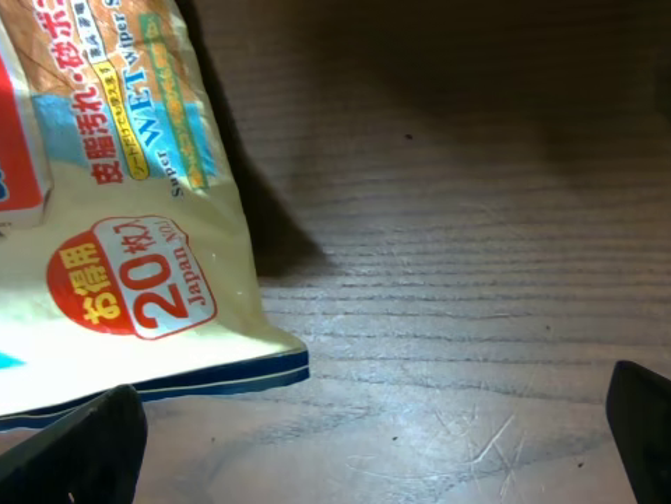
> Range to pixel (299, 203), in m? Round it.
0.15 meters.
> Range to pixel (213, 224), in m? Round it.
0.13 meters.
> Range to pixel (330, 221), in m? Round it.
0.15 meters.
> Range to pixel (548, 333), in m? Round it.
0.15 meters.
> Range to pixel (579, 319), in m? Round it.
0.15 meters.
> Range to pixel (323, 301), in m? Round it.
0.16 meters.
